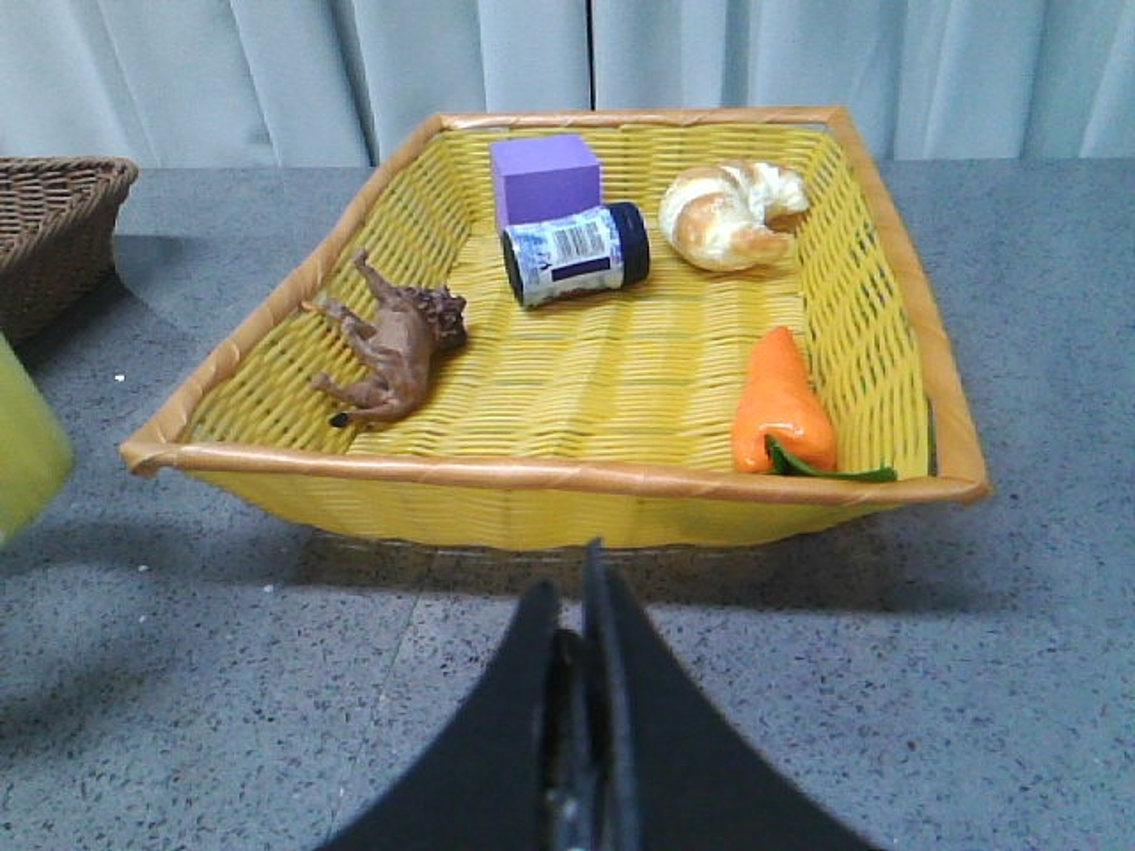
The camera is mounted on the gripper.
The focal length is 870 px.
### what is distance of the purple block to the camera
about 51 cm

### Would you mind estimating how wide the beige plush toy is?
about 8 cm

